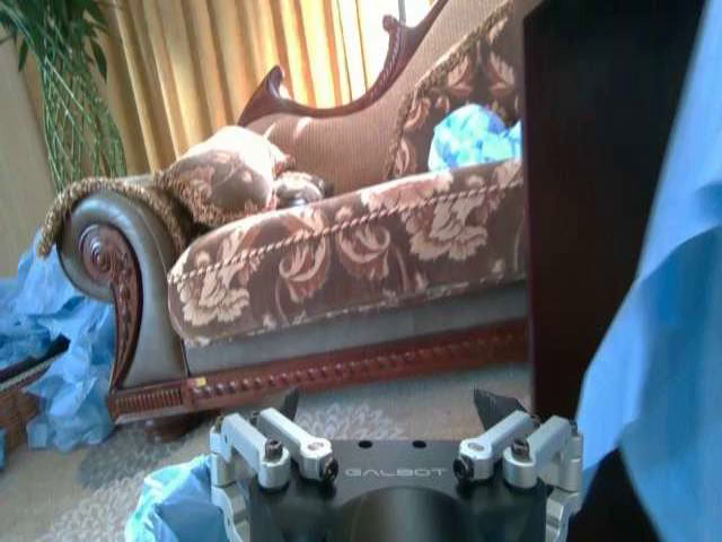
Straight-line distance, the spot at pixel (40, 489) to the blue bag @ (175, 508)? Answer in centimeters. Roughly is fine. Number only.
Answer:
91
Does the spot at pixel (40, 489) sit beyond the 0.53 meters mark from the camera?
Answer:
Yep
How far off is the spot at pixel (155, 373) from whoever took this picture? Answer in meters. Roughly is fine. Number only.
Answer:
1.08
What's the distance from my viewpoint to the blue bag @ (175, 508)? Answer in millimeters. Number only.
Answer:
514
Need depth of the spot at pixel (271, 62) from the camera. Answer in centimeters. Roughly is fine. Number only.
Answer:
227
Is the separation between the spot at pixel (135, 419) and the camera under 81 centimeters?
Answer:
Nope
